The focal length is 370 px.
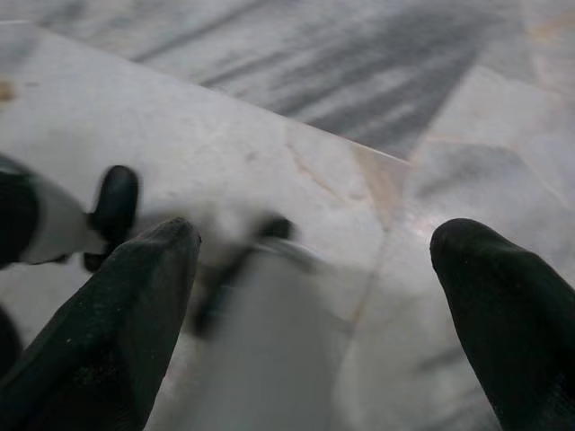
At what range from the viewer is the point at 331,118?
0.619 metres

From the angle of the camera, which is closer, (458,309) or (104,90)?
(458,309)

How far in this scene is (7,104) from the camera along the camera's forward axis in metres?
0.637

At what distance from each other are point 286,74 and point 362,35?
146mm

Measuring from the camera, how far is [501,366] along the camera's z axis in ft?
0.234

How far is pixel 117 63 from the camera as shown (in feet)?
2.056

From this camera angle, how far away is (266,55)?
24.38 inches

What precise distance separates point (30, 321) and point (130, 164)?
338mm

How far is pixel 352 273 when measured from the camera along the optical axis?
0.628 m

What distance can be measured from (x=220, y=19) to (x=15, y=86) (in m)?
0.380

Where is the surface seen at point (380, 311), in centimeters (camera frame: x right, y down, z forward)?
(16.2, 17.0, 63.0)

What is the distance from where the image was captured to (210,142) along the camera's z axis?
626 mm

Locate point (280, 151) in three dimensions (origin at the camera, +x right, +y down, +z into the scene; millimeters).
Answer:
(-11, -106, 623)

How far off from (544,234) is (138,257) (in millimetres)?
725

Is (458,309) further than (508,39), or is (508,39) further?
(508,39)

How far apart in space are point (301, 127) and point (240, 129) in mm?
105

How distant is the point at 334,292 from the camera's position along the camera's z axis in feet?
2.068

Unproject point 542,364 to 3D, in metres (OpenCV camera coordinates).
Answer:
(0.043, 0.025, 0.061)

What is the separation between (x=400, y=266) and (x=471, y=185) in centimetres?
18.4

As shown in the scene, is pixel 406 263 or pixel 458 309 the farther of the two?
pixel 406 263

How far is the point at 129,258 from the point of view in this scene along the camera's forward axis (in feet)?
0.237
